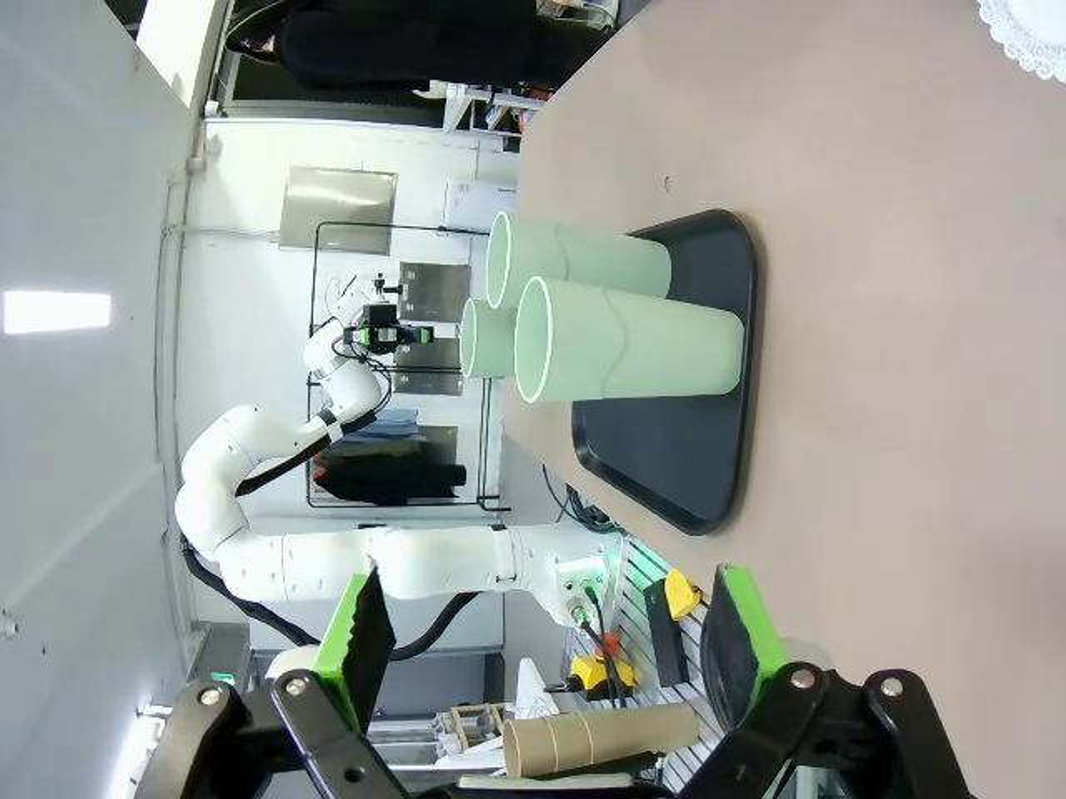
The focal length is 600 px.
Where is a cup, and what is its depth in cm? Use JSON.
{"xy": [527, 248], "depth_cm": 48.3}
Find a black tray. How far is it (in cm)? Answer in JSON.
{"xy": [668, 450], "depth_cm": 54.0}
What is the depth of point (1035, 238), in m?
0.20
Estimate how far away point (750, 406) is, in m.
0.43
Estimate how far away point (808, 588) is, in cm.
35.8
